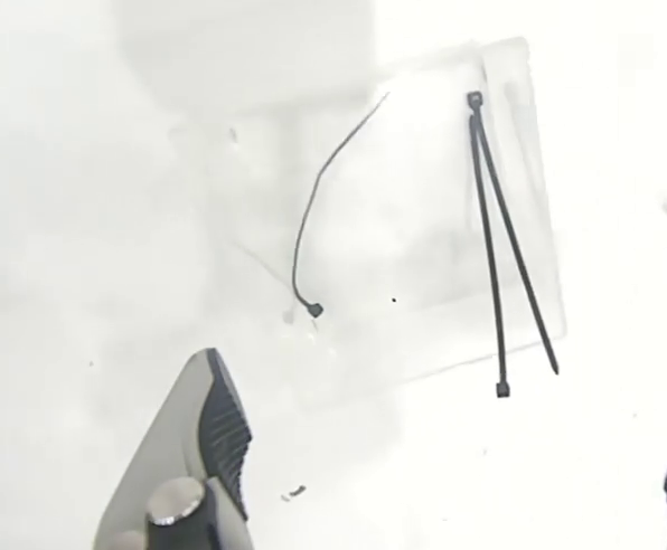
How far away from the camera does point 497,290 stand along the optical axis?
0.188 metres

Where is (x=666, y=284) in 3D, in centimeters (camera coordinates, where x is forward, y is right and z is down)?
(18.7, 14.3, 0.3)

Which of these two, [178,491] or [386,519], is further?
[386,519]

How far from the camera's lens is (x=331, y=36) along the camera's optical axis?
0.168 metres

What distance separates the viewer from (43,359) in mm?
217

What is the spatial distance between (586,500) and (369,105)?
22.3 cm

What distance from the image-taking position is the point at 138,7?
17.2 cm

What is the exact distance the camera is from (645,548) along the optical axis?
9.69 inches

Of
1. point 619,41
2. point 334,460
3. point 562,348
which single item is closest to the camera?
point 619,41

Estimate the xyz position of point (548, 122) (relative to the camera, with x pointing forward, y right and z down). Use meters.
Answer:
(0.170, 0.078, -0.055)

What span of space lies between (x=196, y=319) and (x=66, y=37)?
0.094 metres

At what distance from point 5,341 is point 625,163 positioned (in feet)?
0.777

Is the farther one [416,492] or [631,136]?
[416,492]

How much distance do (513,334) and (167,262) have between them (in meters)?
0.135

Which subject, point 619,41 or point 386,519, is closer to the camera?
point 619,41

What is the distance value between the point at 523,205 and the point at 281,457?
152mm

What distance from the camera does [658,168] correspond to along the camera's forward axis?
6.72 inches

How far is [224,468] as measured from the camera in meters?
0.100

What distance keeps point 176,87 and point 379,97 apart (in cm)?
6.3

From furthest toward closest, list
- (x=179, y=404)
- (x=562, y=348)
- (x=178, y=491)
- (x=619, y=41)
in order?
(x=562, y=348), (x=619, y=41), (x=179, y=404), (x=178, y=491)

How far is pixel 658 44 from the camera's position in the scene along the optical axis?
0.156m

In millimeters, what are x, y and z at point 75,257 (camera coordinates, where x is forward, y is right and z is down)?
(202, -83, -4)

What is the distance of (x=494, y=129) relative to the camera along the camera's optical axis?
0.566 feet
